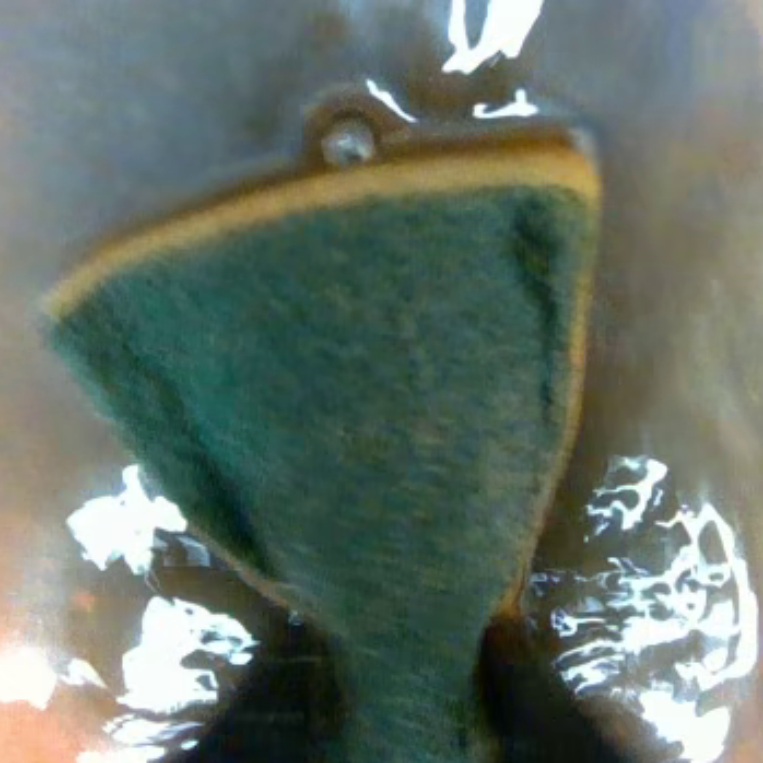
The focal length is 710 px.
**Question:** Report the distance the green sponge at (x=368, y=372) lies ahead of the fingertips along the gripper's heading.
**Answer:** Approx. 0.9 cm

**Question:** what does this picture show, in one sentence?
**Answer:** a close-up of a green scrubbing sponge with a tan edge, pinched narrow at the bottom, over a shiny surface.

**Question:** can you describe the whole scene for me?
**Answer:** a green, rough-textured pad with a tan edge, which looks like a scrubbing sponge, fills the middle of the view and narrows toward the bottom between two dark shapes. behind it is a shiny grey and brownish surface with bright white reflections. a small round silvery spot sits just above the pad's top edge.

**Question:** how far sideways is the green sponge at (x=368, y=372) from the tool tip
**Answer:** Left by 0.4 cm

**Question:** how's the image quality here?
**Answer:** soft and blurry, with harsh glare

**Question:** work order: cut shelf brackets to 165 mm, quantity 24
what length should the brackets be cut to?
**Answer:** 165 mm

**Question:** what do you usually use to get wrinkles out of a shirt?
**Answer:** an iron

